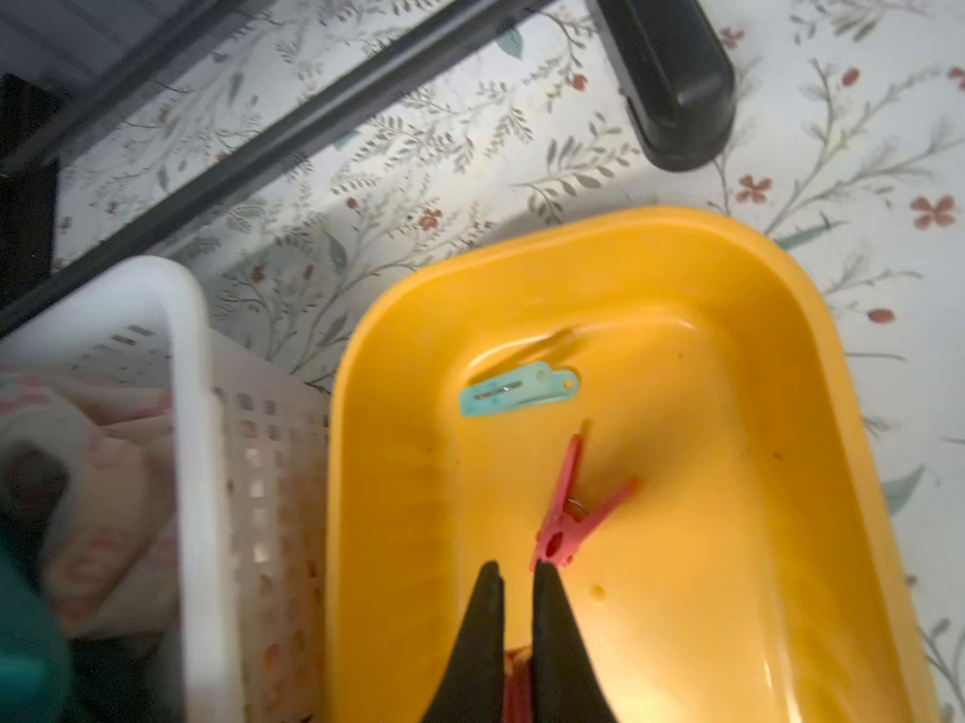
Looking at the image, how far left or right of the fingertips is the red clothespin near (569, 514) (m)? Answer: Right 0.018 metres
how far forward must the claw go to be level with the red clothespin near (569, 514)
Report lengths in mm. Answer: Roughly 69 millimetres
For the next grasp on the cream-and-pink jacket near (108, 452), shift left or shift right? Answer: Left
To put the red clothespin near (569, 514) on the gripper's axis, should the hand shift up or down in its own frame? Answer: Down
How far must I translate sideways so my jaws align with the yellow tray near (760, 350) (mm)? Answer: Right 83 millimetres
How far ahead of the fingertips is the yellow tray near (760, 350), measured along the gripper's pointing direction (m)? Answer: Roughly 0.068 metres
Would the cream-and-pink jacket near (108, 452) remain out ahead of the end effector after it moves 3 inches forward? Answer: Nope
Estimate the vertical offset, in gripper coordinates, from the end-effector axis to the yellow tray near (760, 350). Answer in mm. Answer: Up 25 millimetres
